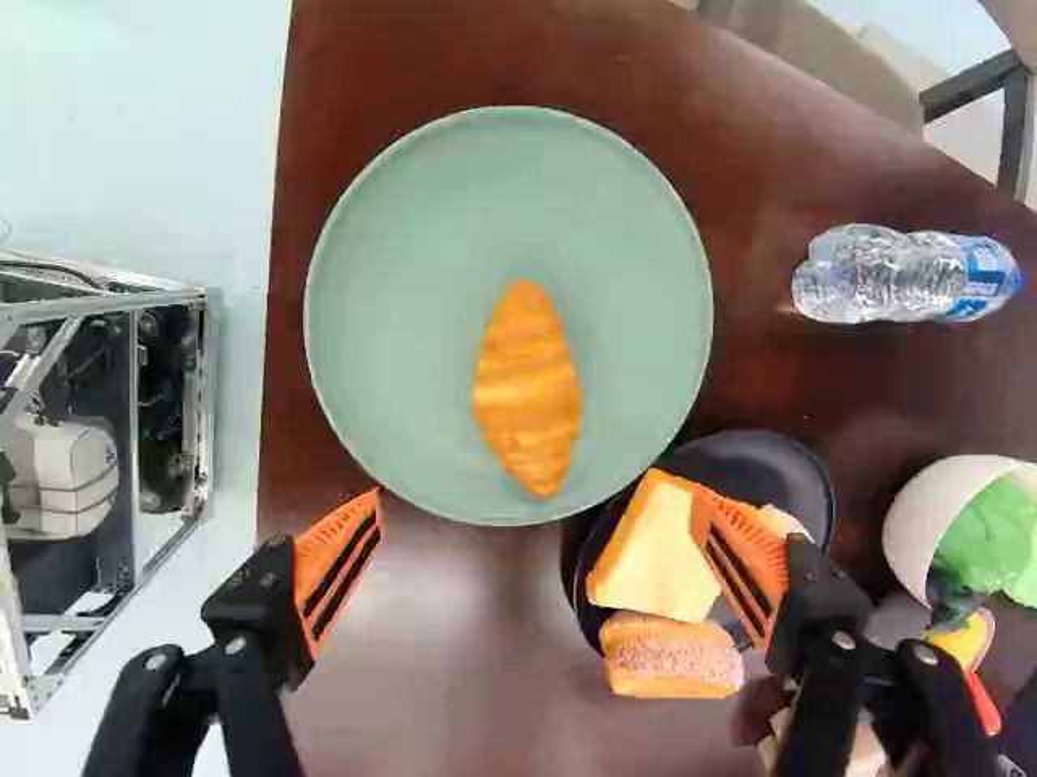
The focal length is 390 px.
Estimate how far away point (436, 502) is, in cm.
26.5
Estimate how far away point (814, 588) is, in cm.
11.1
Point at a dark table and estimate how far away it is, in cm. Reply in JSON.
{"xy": [405, 649], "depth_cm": 31.5}
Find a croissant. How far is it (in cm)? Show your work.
Location: (529, 389)
Endpoints: (527, 282), (527, 491)
Apparent size = 491 - 282 = 209 px
Actual size ≈ 13.1 cm
Depth = focal length × actual size / apparent size = 390 × 13.1 / 209 = 24.4 cm
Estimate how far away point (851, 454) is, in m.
0.358
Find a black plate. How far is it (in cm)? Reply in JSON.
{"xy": [796, 471], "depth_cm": 33.7}
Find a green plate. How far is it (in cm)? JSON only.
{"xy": [376, 259], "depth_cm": 21.0}
